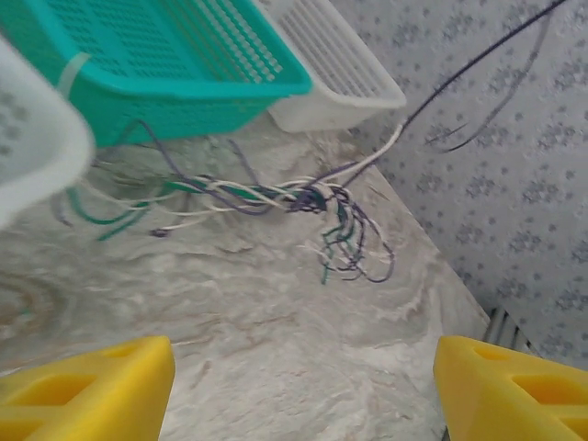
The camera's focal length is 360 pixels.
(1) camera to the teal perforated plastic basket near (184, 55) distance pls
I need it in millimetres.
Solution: 463 millimetres
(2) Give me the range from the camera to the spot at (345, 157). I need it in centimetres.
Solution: 58.7 centimetres
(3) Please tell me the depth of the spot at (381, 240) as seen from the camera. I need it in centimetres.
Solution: 51.6 centimetres
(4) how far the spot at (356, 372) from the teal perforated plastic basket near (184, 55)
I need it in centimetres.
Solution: 43.0 centimetres
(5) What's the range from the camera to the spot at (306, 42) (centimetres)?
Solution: 67.2 centimetres
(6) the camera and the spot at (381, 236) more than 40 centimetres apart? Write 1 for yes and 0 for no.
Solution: 1
